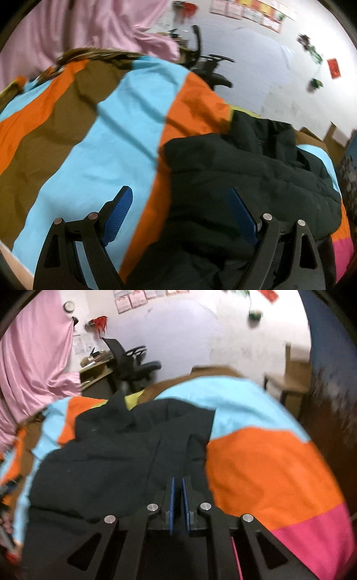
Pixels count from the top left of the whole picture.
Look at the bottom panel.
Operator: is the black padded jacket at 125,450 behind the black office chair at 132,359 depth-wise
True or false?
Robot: False.
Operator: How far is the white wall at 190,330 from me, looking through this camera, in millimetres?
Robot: The depth is 1252 millimetres.
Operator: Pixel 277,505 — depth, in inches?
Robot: Approximately 5.8 inches.
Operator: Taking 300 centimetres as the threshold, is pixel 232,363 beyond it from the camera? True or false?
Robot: False.
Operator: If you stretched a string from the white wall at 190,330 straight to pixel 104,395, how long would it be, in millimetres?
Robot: ~1438 millimetres
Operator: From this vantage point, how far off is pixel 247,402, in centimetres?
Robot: The camera is 28.5 centimetres from pixel 247,402.
